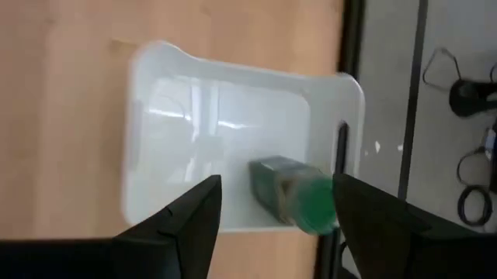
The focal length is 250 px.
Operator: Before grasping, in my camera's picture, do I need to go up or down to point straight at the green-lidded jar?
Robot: down
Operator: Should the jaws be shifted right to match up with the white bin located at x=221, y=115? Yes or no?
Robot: no
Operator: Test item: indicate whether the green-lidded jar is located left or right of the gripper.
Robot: right
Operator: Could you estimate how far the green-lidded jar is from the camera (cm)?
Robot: 19.4
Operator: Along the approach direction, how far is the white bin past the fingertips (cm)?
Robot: 16.7
